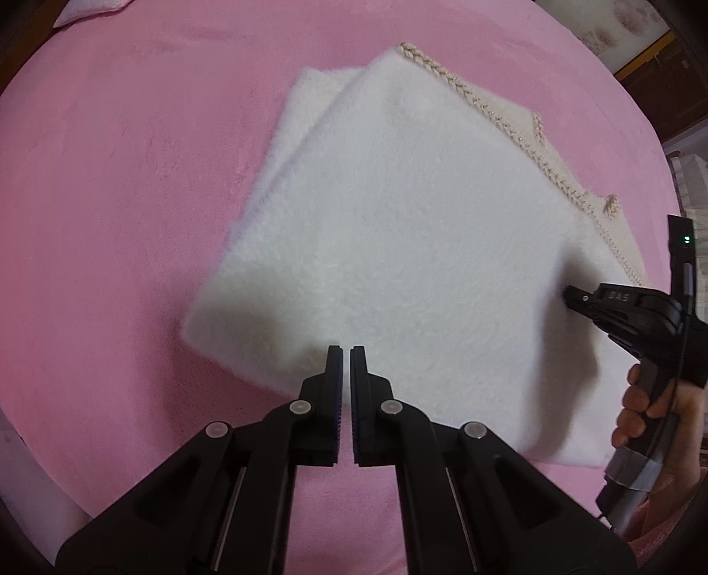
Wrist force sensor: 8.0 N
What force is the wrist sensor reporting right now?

8.0 N

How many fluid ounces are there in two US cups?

16 fluid ounces

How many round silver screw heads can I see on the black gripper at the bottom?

Four

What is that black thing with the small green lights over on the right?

It is a black handheld device gripped by someone's hand.

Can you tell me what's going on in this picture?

A black gripper is poised over a fluffy white piece of fabric with braided trim on a pink surface, while a hand at the right holds another black device.

The white fluffy garment near (x=398, y=230) is less than 90 millimetres from camera, true?

Nope

